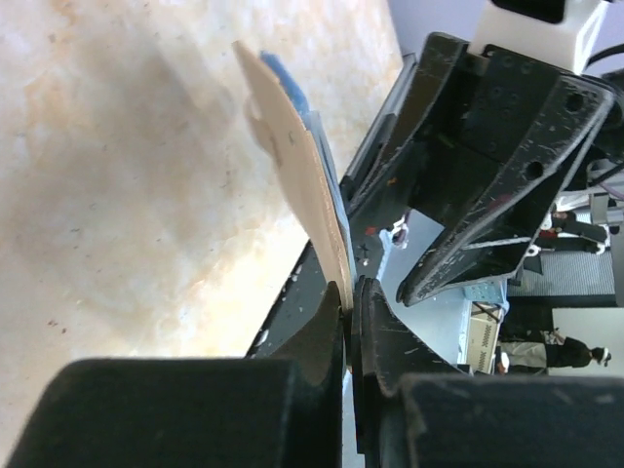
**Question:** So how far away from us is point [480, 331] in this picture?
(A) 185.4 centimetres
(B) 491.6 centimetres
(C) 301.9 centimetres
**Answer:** C

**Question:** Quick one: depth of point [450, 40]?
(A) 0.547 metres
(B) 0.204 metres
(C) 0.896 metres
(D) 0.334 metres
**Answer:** B

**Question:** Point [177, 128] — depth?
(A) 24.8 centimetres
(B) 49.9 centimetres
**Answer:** A

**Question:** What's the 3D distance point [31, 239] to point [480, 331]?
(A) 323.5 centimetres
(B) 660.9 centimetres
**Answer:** A

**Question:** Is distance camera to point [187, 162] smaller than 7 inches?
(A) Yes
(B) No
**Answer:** B

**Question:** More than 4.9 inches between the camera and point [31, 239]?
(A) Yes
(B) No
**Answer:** A

